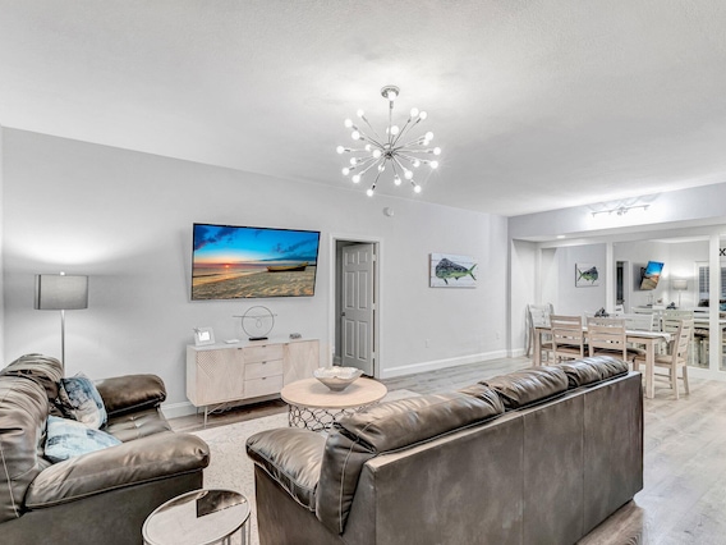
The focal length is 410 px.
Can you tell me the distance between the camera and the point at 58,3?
6.07 ft

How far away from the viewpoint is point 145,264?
13.2 ft

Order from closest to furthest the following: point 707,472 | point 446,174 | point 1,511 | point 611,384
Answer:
point 1,511 → point 611,384 → point 707,472 → point 446,174

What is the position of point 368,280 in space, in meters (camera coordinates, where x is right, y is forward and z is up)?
(0.08, 5.94, -0.12)

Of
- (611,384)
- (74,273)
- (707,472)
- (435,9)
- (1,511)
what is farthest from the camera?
(74,273)

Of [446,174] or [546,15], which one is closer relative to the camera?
[546,15]

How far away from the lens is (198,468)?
1.78m

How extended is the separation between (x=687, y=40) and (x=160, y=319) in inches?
176

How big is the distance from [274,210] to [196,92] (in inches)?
85.4

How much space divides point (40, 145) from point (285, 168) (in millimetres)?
2164

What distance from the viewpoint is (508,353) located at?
7.47m

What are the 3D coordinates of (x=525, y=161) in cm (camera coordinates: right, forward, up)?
(166, 421, 113)

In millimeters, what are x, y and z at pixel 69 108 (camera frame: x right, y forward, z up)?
(-2135, 2976, 1196)

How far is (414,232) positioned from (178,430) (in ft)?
13.2

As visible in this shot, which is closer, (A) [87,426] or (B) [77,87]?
(A) [87,426]

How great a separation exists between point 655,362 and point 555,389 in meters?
4.00

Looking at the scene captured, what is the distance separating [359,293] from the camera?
20.1 feet

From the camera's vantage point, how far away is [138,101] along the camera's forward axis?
9.37 feet

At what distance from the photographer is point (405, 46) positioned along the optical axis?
7.13ft

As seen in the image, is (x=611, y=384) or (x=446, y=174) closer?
(x=611, y=384)

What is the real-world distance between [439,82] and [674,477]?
3.13 meters

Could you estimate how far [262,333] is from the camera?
4.74 m

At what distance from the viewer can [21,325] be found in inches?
136
